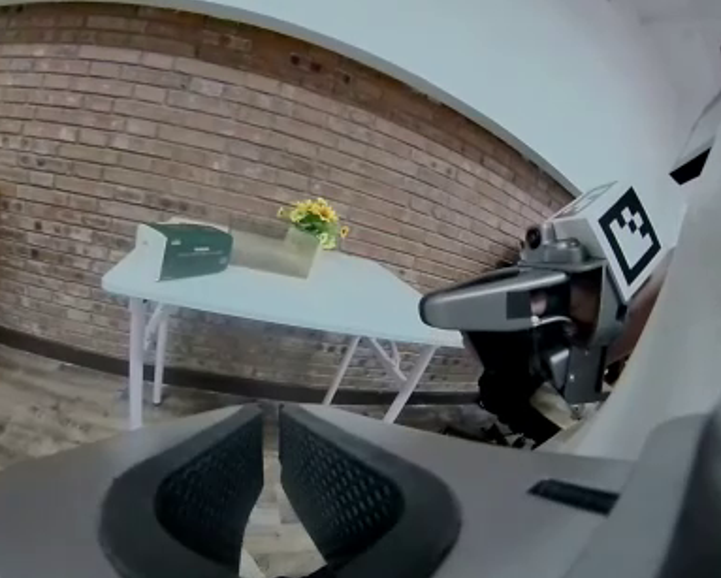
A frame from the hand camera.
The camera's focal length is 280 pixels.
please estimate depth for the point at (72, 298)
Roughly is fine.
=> 74 cm
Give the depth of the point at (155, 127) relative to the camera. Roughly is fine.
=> 67 cm
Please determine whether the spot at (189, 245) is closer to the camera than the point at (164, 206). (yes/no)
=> yes
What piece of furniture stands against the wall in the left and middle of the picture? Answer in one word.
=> Table
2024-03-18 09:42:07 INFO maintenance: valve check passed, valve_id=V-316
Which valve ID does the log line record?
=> It is V-316.
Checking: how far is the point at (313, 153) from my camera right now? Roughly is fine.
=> 94 cm
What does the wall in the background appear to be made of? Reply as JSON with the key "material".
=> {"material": "brick"}
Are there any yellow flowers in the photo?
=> Yes, there are.
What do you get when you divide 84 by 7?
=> Dividing 84 by 7 gives 12.
